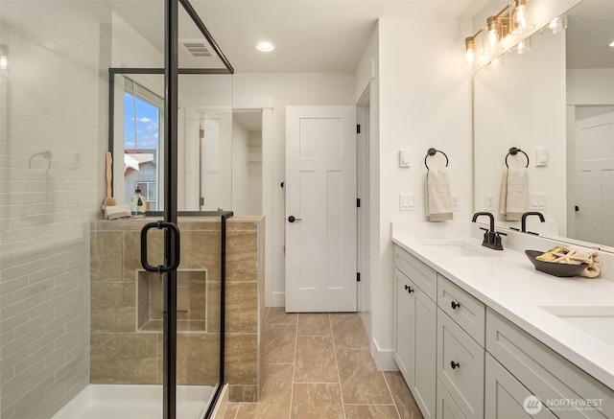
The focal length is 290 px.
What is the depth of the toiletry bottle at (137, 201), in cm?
119.5
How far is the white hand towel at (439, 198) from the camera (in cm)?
208.8
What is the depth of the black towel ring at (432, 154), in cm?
213.9
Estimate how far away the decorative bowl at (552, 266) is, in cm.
122.5
